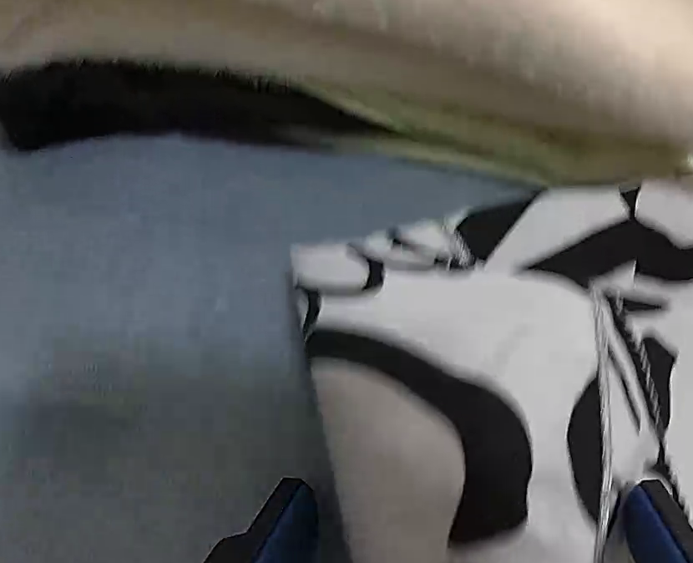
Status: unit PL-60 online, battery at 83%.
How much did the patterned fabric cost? Can't tell from the photo
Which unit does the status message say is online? PL-60
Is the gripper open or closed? The gripper is open.
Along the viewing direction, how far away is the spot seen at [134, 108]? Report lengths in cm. 14.4 cm.
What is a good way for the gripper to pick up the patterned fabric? Pinch a fold and lift gently
